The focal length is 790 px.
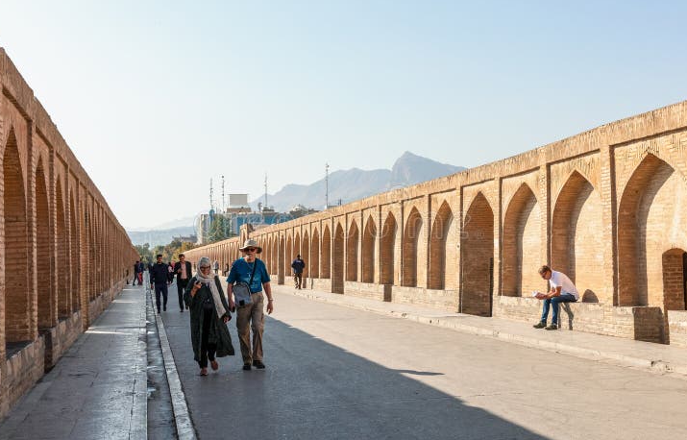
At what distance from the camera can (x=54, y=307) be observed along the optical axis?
12537mm

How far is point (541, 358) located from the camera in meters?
12.0

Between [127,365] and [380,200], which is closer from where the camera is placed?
[127,365]

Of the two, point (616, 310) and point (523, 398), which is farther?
point (616, 310)

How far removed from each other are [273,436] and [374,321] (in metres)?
13.2

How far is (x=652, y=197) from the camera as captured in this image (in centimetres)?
1450

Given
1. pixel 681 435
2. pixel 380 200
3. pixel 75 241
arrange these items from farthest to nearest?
pixel 380 200
pixel 75 241
pixel 681 435

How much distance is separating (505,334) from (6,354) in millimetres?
9378

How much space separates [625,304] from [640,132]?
10.7 feet

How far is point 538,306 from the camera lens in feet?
57.7

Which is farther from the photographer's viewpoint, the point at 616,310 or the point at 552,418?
the point at 616,310

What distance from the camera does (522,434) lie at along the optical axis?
21.9 feet

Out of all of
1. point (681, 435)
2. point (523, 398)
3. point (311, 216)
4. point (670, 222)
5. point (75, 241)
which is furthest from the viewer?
point (311, 216)

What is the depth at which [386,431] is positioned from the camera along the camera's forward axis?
6.86 metres

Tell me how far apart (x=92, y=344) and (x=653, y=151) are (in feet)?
34.6

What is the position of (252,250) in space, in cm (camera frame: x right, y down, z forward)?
(-130, 43, 1122)

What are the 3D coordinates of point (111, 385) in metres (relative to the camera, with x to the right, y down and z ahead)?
(-2.77, 1.98, 9.47)

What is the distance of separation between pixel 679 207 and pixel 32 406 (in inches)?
431

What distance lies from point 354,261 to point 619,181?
21.6m

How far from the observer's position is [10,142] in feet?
32.7

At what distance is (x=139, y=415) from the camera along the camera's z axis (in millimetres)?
7619

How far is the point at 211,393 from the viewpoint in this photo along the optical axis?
918 centimetres

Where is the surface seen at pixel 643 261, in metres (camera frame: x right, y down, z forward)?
(5.65, 0.79, 14.92)
